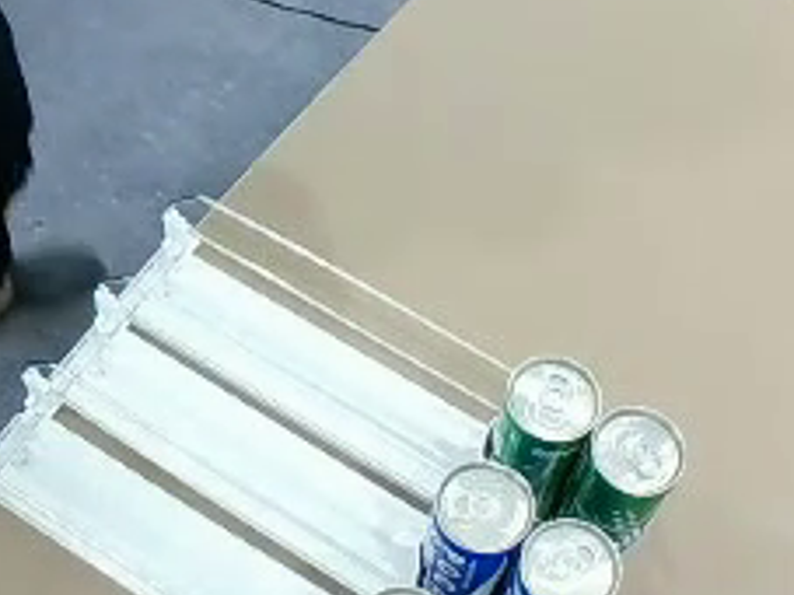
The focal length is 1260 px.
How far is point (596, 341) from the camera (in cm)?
83.6
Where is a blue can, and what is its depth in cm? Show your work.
Location: (484, 505)
Edge pixels: (432, 514), (511, 558)
Apparent span = √((511 − 432)² + (558 − 514)²) = 90 px
Actual span ≈ 4.6 cm
Distance from the camera = focal length × actual span ÷ apparent span = 1260 × 4.6 ÷ 90 = 64.4 cm
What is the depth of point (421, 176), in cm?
88.9
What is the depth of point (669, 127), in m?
0.916
